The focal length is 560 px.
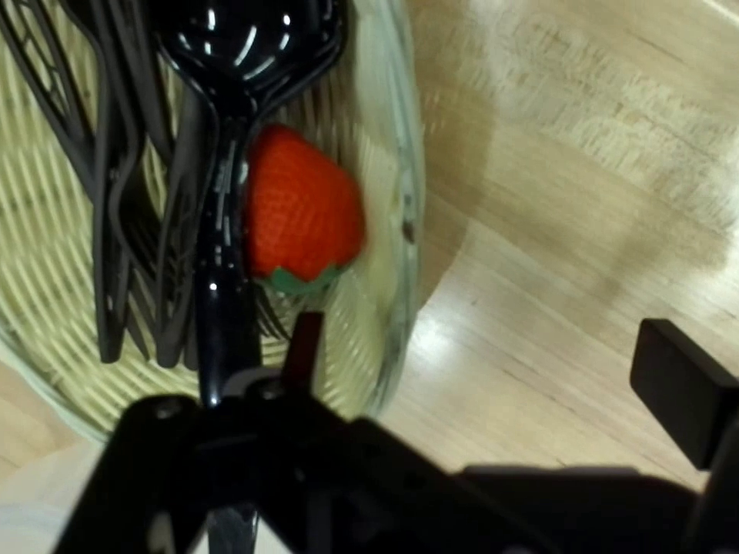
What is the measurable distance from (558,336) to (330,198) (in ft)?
0.312

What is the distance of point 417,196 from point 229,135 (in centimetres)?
5.6

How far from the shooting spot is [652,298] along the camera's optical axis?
18.2 cm

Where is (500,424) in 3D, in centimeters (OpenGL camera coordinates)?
(5.1, -5.7, -21.9)

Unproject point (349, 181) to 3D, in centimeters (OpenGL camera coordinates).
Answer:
(-0.6, 2.9, -17.3)

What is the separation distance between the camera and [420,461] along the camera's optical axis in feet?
0.285

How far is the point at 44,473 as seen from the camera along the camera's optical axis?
32.3 centimetres

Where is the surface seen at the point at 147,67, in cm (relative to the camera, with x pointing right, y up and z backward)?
(-6.1, 5.8, -15.7)

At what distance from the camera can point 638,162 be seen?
167mm

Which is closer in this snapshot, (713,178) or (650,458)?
(713,178)

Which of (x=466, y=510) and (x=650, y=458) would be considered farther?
(x=650, y=458)

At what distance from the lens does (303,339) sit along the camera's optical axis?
0.136 meters

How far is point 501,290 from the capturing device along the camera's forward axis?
0.647 feet

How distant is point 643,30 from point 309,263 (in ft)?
0.372

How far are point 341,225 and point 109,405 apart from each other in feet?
0.385

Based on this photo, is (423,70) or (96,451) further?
(96,451)

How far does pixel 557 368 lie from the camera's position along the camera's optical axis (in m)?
0.202

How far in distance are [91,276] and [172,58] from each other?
10.6 centimetres

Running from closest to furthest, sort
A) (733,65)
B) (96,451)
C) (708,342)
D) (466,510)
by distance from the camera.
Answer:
(466,510) < (733,65) < (708,342) < (96,451)

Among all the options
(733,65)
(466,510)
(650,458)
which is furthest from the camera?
(650,458)

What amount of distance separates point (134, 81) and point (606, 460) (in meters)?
0.206

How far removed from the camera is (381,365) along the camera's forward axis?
0.164 meters

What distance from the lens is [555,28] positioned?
159 millimetres
